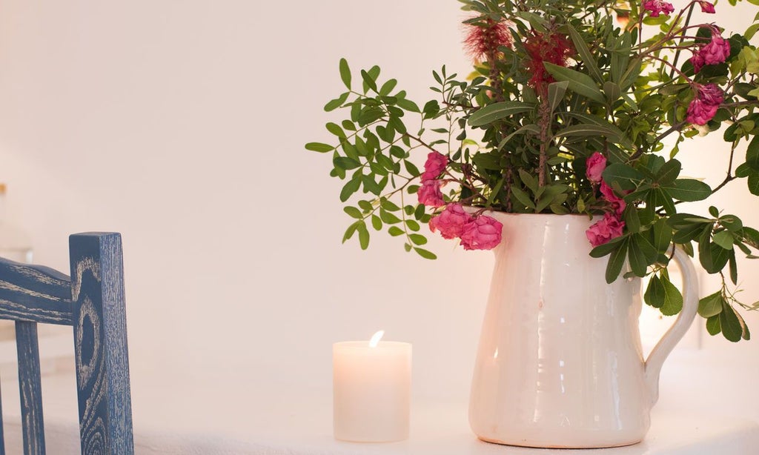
The green leaf at (497, 112) — real length? -> 2.3 inches
How broad is the glazed white jug at (565, 342)? -> 8.9 inches
narrower than 4 inches, the red bottlebrush flower at (545, 54)? -> yes
Distance of the red bottlebrush flower at (545, 54) from the lens? -> 45.1 inches
Check whether the width of the white pillar candle at (371, 390) is under 1 inch. -> no
In the real world, how wide is the green leaf at (497, 112)? -> 0.6 inches
